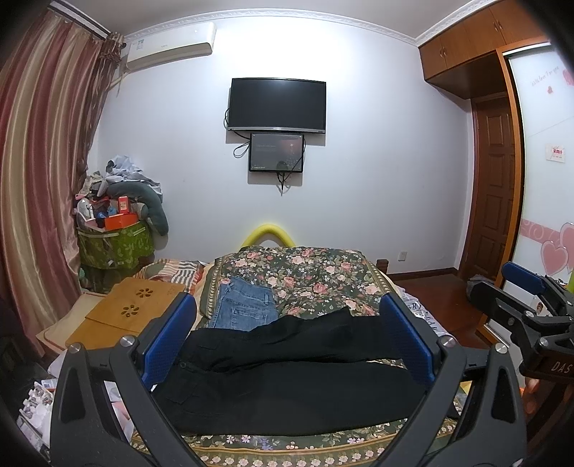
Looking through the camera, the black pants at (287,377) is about 34.1 cm away.
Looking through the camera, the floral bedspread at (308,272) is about 95.3 cm away.
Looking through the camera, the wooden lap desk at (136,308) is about 64.8 cm away.
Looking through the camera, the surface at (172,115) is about 145.2 cm away.
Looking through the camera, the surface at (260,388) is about 30.8 cm away.
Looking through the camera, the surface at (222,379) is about 35.9 cm away.
